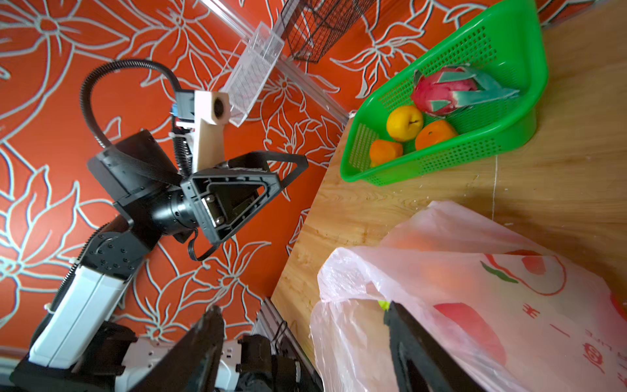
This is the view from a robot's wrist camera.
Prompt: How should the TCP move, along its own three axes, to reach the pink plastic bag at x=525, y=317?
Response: right 0.177 m, down 0.076 m, forward 0.050 m

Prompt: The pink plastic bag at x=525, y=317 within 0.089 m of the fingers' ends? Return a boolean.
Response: false

